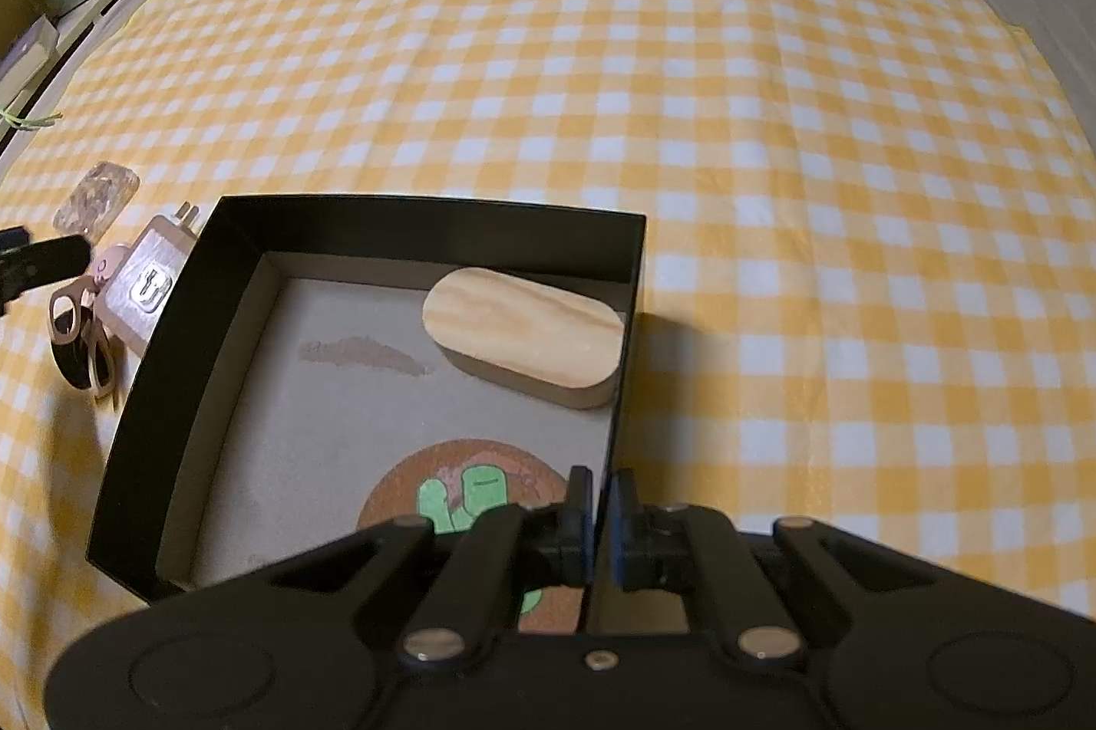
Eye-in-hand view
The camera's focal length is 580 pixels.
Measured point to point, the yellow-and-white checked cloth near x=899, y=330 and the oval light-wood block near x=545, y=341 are 16.3 centimetres apart.
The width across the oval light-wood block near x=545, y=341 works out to 4.3 centimetres.
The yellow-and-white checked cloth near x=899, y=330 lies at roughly 24.6 centimetres from the camera.
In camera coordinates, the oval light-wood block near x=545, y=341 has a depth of 22.2 centimetres.
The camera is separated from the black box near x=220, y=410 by 22.9 centimetres.
